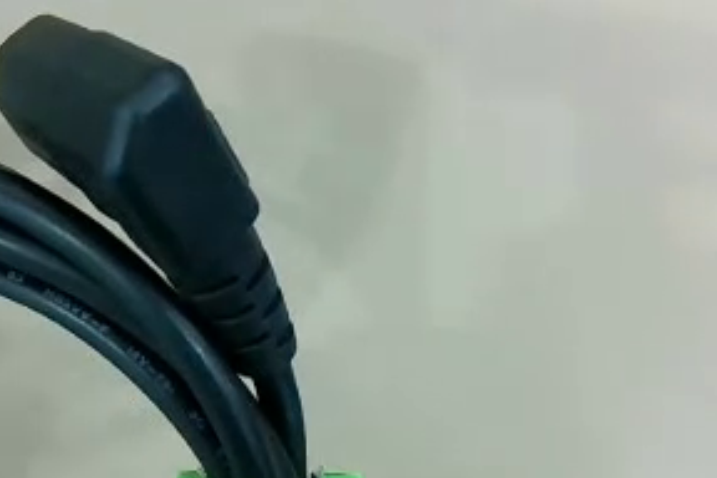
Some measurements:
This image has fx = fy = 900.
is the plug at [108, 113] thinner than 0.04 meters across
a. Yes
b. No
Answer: a
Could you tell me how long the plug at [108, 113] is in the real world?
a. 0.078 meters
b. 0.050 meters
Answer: b
